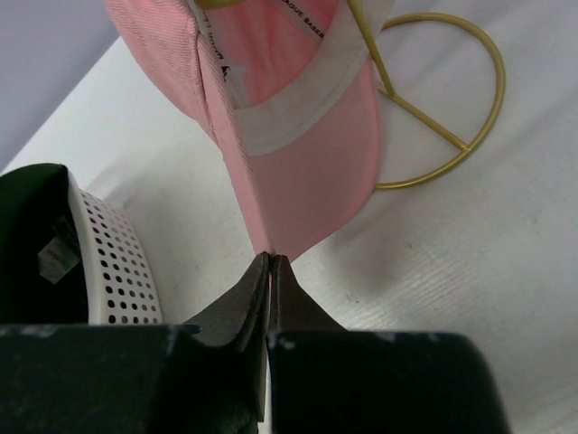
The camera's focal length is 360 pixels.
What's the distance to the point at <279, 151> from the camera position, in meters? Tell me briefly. The z-distance from the camera to the point at <279, 151> is 0.216 meters.
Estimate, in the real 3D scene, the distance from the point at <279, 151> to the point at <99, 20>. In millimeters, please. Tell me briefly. The point at <279, 151> and the point at <99, 20> sit about 438 millimeters from each other.
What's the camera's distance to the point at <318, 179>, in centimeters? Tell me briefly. The depth of the point at <318, 179> is 23.1 centimeters.
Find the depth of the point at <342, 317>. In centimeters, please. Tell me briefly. The distance between the lens and the point at <342, 317> is 24.7 centimeters.
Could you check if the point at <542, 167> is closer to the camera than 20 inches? yep
